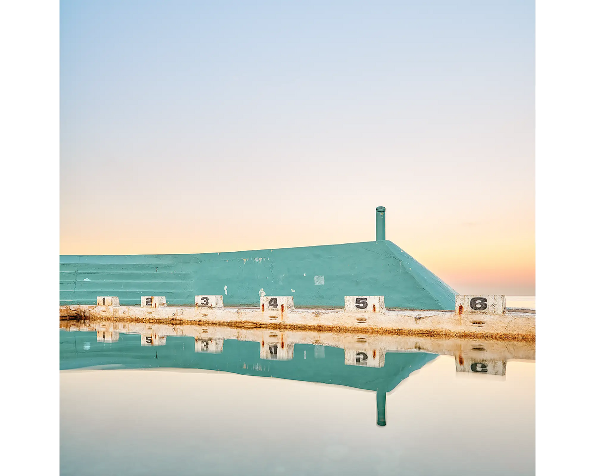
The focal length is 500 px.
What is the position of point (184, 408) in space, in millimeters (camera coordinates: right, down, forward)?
(-1202, 1815, 5324)

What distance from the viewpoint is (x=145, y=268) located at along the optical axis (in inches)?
1003

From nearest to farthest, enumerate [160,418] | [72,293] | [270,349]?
1. [160,418]
2. [270,349]
3. [72,293]

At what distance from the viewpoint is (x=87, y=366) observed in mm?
8586

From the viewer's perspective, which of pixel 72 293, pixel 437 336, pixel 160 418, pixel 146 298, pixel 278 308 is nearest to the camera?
pixel 160 418

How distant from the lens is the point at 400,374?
752 centimetres

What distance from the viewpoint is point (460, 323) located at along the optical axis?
496 inches

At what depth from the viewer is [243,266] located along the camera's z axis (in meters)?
23.0

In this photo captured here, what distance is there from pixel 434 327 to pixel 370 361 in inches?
185

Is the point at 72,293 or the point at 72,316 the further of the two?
the point at 72,293

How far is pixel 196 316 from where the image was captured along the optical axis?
17141 millimetres

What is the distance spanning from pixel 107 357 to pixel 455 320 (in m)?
8.26

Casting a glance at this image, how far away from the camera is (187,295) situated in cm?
2441

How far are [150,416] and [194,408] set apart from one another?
50 centimetres

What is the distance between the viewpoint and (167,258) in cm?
2538

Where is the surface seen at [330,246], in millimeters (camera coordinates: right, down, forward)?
(1401, 363, 20906)

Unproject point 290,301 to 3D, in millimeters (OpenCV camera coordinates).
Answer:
(-210, 1999, 15672)

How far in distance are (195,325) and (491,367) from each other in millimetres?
10967

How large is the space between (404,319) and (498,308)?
2.37 meters

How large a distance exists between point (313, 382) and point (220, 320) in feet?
32.5

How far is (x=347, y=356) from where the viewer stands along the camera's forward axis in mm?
9469

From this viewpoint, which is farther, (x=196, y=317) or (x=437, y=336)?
(x=196, y=317)

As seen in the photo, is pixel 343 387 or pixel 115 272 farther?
pixel 115 272
